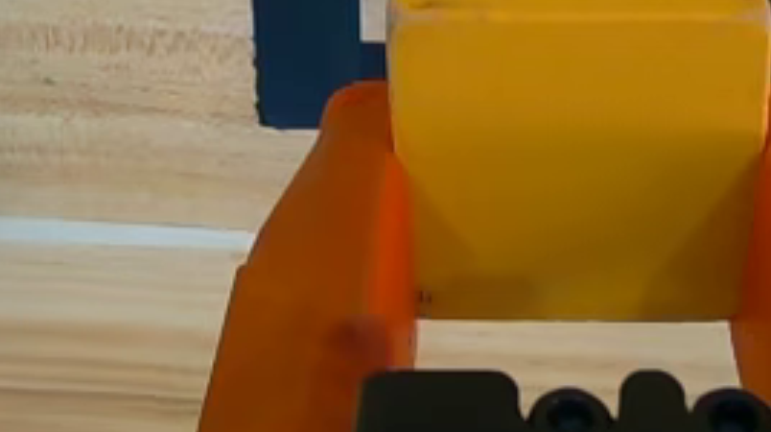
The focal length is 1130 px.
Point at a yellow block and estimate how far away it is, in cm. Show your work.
Pixel: (576, 21)
Endpoints: (392, 97), (766, 97)
Apparent size = 766 − 392 = 374 px
Physical size ≈ 4.0 cm
Distance = focal length × physical size / apparent size = 1130 × 4.0 / 374 = 12.1 cm
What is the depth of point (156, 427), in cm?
26.6
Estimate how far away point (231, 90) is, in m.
0.22
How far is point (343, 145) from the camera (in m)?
0.13
